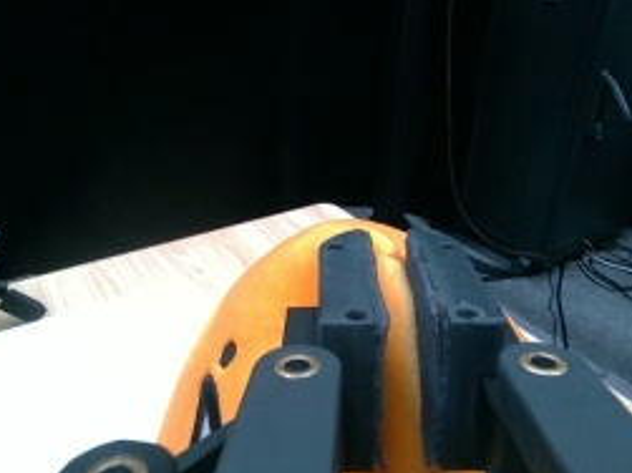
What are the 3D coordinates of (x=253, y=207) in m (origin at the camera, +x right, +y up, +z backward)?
(-0.216, 0.101, -1.919)

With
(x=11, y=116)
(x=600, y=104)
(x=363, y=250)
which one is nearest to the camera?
(x=363, y=250)

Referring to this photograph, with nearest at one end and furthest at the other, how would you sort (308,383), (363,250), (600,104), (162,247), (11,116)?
1. (308,383)
2. (363,250)
3. (162,247)
4. (11,116)
5. (600,104)

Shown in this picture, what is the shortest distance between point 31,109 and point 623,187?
1887mm

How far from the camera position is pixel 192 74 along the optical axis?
1.597 meters

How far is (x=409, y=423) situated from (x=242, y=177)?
1789 millimetres

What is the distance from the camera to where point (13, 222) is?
149.5 centimetres

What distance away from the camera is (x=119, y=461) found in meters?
0.057

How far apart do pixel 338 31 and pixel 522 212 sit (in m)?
0.828

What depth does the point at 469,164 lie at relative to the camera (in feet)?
5.939

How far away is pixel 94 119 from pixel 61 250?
15.54 inches

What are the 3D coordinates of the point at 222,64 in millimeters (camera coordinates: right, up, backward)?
(-274, 513, -1636)

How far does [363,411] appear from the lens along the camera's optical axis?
0.077 m

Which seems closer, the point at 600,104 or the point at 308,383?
the point at 308,383

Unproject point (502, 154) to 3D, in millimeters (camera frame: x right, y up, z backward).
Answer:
(593, 260, -1714)

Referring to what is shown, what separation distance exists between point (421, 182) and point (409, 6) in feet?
1.981

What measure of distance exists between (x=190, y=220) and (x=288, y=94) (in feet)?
1.709

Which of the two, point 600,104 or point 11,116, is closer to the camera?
point 11,116

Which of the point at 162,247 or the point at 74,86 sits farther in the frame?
the point at 74,86

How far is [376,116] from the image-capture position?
1.867 meters

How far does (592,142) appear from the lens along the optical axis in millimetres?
1623

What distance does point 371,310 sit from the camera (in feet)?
0.259

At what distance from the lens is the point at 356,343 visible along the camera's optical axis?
0.248 feet
